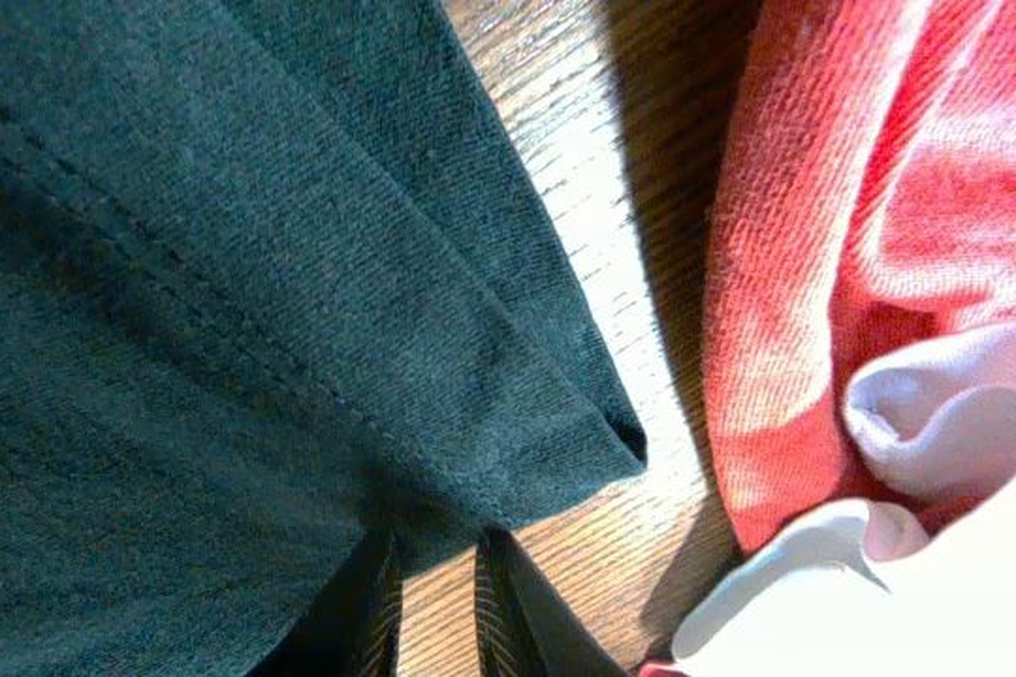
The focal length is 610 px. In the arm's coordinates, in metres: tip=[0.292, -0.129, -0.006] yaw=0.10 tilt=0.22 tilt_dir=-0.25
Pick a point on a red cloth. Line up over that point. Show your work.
Red cloth: at (879, 236)
Where the gripper would land: (435, 560)
Gap right in the image ≈ 0.052 m
Gap up in the image ≈ 0.052 m
Image right, in the arm's axes = (cos(yaw), sin(yaw)) = (cos(0.10), sin(0.10)) = (0.995, 0.100)
Image up, in the arm's axes = (-sin(yaw), cos(yaw)) = (-0.100, 0.995)
Move = gap right × image right + gap up × image up = 0.052 × (0.995, 0.100) + 0.052 × (-0.100, 0.995) = (0.047, 0.057) m
Target = tip + move = (0.292, -0.129) + (0.047, 0.057) = (0.339, -0.072) m
Length of the move = √(0.047² + 0.057²) = 0.074 m
Lined up already (within 0.02 m)? 0.074 ≥ 0.02, so no
